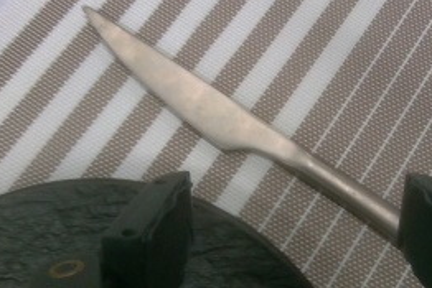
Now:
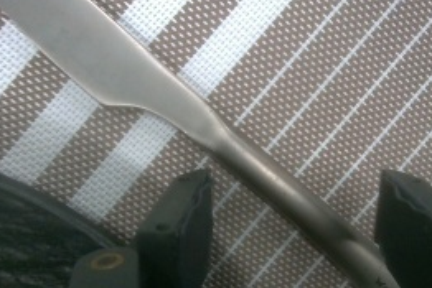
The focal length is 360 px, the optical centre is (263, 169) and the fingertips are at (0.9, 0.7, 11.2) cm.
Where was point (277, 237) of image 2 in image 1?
[352, 231]
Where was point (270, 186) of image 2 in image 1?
[341, 192]
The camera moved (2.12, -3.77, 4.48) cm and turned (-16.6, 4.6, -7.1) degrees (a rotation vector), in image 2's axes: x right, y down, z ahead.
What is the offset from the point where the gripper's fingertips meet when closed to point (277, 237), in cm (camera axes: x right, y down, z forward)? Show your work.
In image 1: (352, 231)
Lens distortion: small
With the camera's turn undone = (352, 231) rotated by (16.6, -4.6, 7.1) degrees = (319, 134)
Parallax in y = 134 - 237 = -103 px
Pixels from centre = 134 - 169 = -35 px
Depth = (focal length × move down - pixels from centre × move ahead) / parallax = (360 × (-3.77) - (-35) × 4.48) / (-103) = (-1357.2 - (-156.8)) / (-103) = -1200.4 / (-103) = 11.7 cm
Right of the camera = (x - centre x) × depth / focal length = (277 - 263) × 11.7 / 360 = 0.5 cm
Down from the camera = (y - centre y) × depth / focal length = (237 - 169) × 11.7 / 360 = 2.2 cm
Offset = (right, down, depth) - fingertips = (0.5, 2.2, 11.7) - (0.9, 0.7, 11.2) = (-0.4, 1.5, 0.5) cm
Would the fingertips close on that exact spot? maybe
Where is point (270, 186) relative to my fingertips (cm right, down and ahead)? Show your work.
In image 1: (341, 192)
Lens distortion: small
With the camera's turn undone = (341, 192) rotated by (16.6, -4.6, 7.1) degrees = (315, 95)
Parallax in y = 95 - 186 = -91 px
Pixels from centre = 95 - 169 = -74 px
Depth = (focal length × move down - pixels from centre × move ahead) / parallax = (360 × (-3.77) - (-74) × 4.48) / (-91) = (-1357.2 - (-331.52)) / (-91) = -1025.68 / (-91) = 11.3 cm
Right of the camera = (x - centre x) × depth / focal length = (270 - 263) × 11.3 / 360 = 0.2 cm
Down from the camera = (y - centre y) × depth / focal length = (186 - 169) × 11.3 / 360 = 0.5 cm
Offset = (right, down, depth) - fingertips = (0.2, 0.5, 11.3) - (0.9, 0.7, 11.2) = (-0.7, -0.2, 0.1) cm
Would the fingertips close on that exact spot? yes
